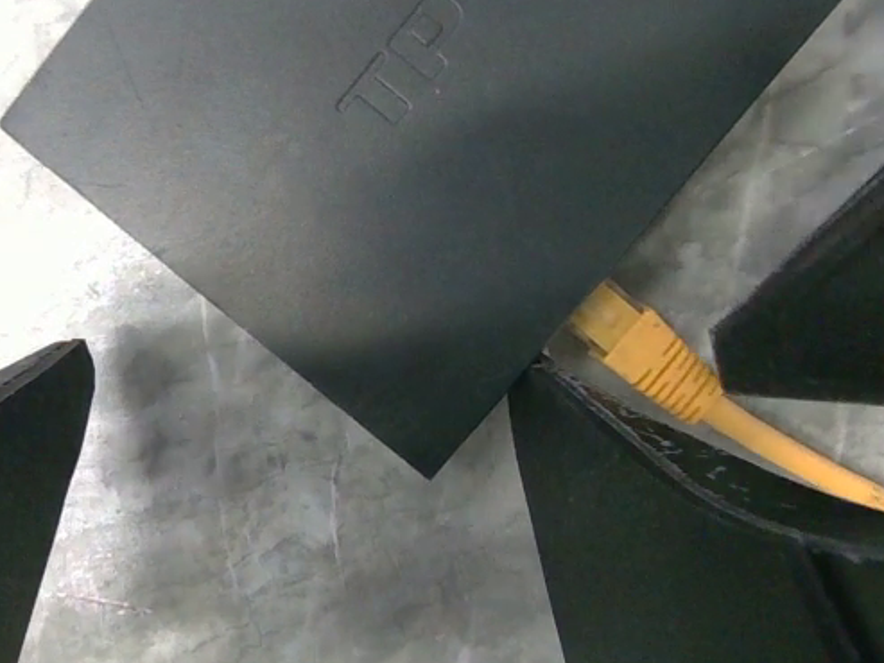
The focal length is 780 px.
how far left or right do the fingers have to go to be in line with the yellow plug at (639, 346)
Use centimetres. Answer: Right 6.4 centimetres
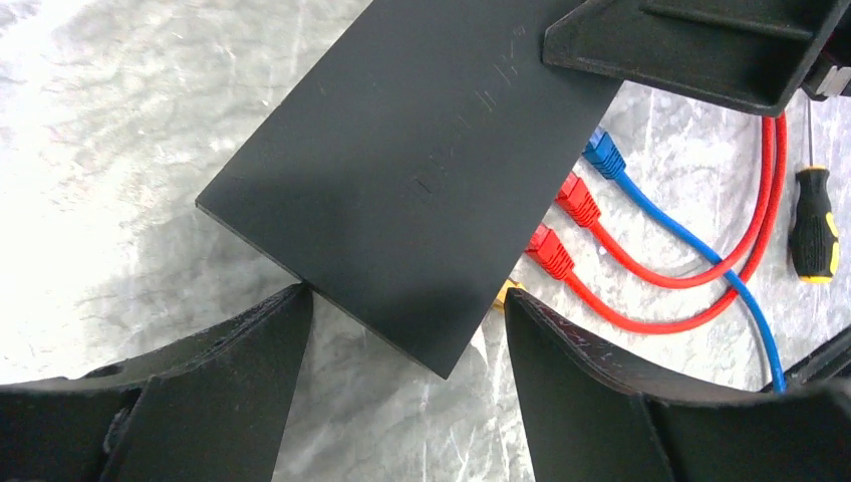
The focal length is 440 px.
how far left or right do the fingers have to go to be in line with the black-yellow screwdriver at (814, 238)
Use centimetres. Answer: Right 28.0 centimetres
